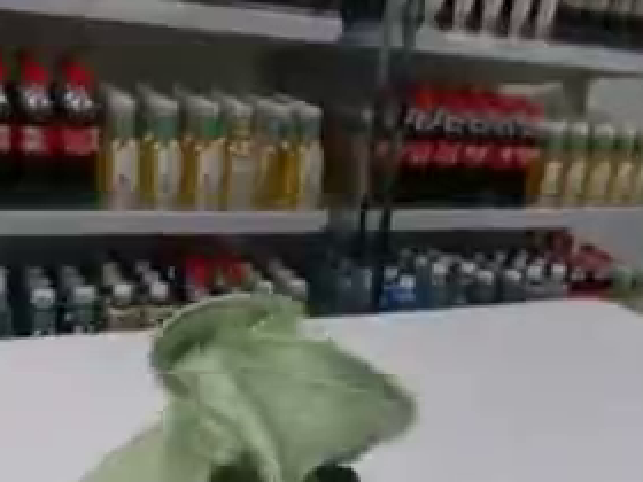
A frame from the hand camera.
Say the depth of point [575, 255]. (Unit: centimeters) Approximately 196.2cm.
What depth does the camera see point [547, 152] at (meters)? Approximately 1.779m.
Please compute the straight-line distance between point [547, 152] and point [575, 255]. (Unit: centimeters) Approximately 32.2cm.
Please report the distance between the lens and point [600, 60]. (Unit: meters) Approximately 1.758m.
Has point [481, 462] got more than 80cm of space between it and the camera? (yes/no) No.
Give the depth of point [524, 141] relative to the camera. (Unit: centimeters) Approximately 174.1cm.
